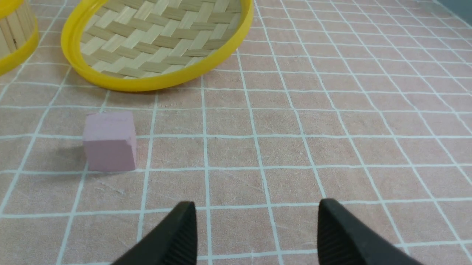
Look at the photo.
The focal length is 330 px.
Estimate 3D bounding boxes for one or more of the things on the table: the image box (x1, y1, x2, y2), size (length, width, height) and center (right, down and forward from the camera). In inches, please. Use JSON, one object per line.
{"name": "pink cube", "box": [83, 112, 137, 172], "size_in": [1.5, 1.2, 1.4], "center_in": [-3.9, 0.4, 10.7]}

